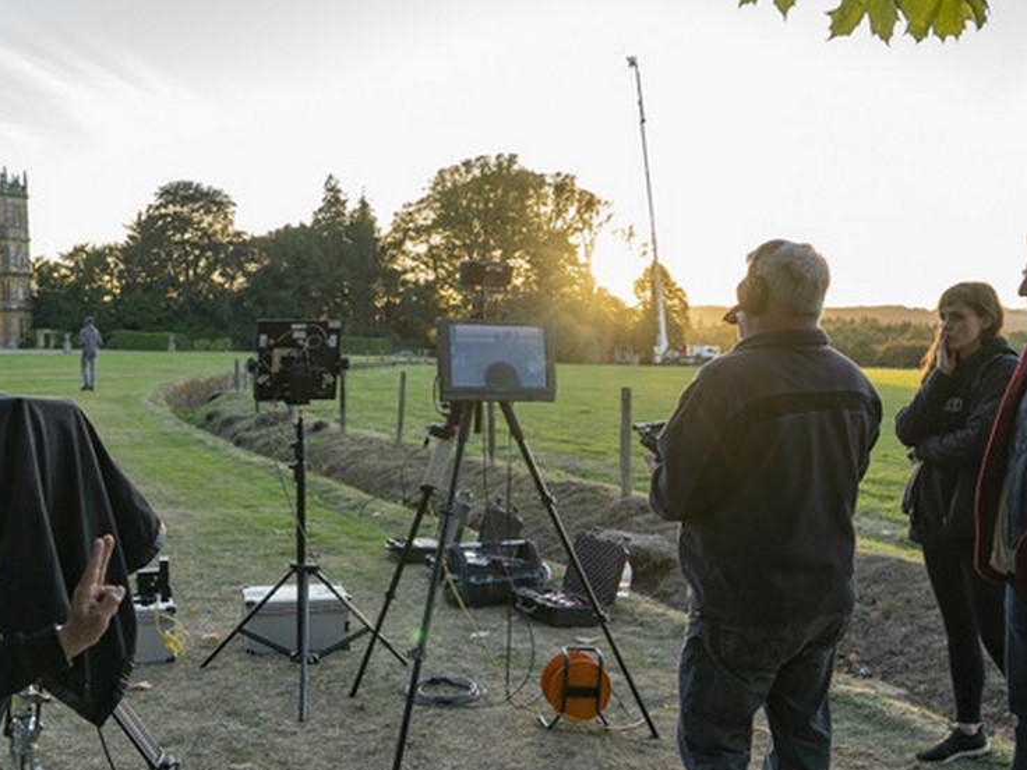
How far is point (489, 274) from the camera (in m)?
5.271
